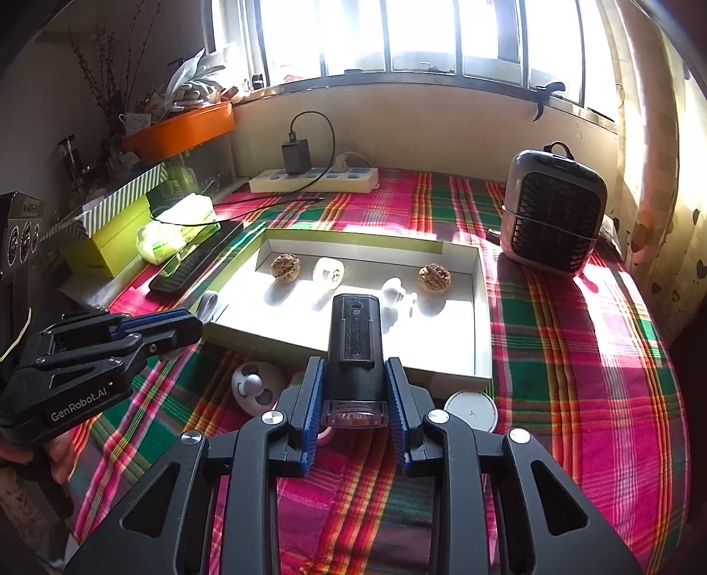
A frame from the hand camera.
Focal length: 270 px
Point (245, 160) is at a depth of 596mm.
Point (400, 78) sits 399mm from the camera.
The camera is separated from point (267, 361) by 207mm.
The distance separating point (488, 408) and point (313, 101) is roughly 613mm.
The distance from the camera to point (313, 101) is 471mm.
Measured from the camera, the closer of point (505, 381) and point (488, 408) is point (488, 408).
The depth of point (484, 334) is 182mm.
